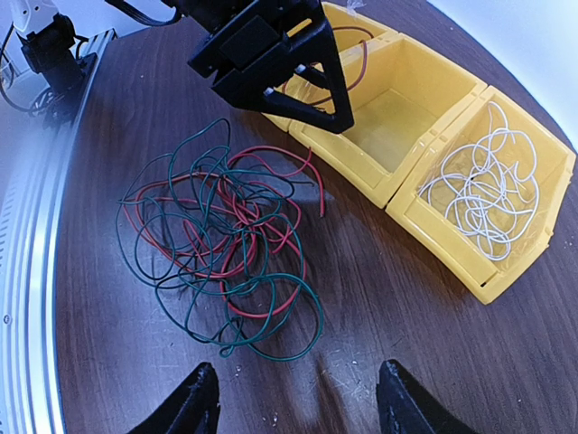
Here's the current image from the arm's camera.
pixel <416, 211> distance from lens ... 9.1in
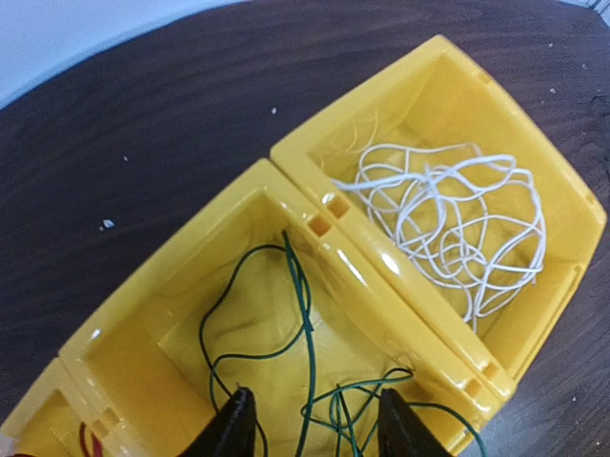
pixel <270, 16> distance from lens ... 9.1in
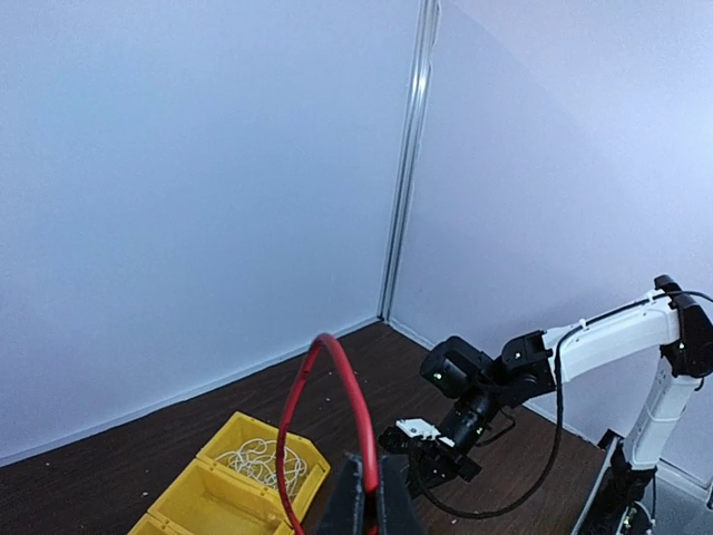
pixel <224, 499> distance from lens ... 19.3in
